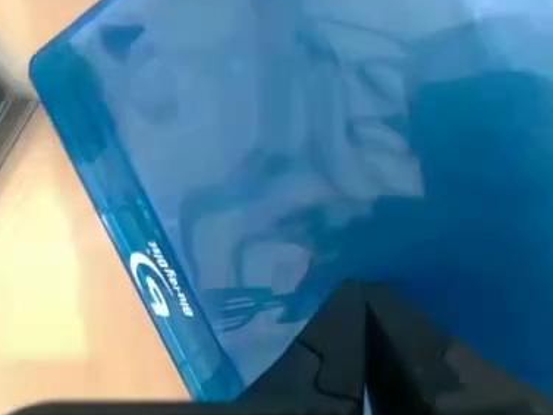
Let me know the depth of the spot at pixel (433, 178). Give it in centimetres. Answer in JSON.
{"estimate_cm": 10}

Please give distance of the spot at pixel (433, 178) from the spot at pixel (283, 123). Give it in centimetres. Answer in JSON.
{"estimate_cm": 4}

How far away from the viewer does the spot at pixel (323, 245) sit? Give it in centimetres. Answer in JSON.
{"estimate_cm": 11}

